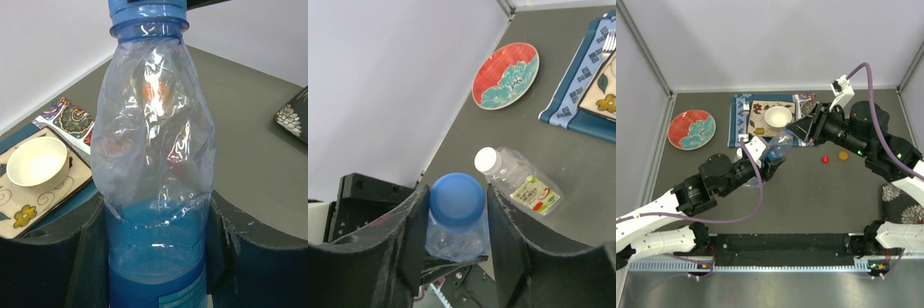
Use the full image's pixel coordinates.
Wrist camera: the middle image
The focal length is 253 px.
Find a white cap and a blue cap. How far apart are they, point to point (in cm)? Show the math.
White cap: at (486, 159), depth ≈ 37.8 cm
Blue cap: at (457, 197), depth ≈ 14.0 cm
Offset in the image plane ≈ 4.1 cm
Depth offset = 37.8 - 14.0 = 23.8 cm
Total distance = sqrt(offset in the image plane^2 + depth offset^2) = sqrt(4.1^2 + 23.8^2) = 24.2 cm
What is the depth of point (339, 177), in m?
0.732
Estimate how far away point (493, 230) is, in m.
0.114
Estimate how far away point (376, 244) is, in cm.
6.5
